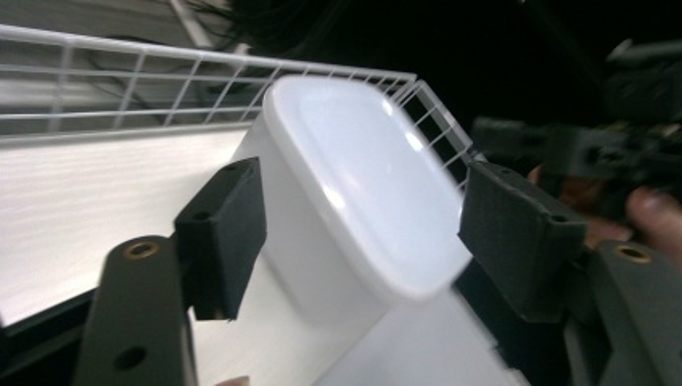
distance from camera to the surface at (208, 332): 13 inches
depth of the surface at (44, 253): 11 inches
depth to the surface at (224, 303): 3 inches
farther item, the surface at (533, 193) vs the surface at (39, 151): The surface at (39, 151)
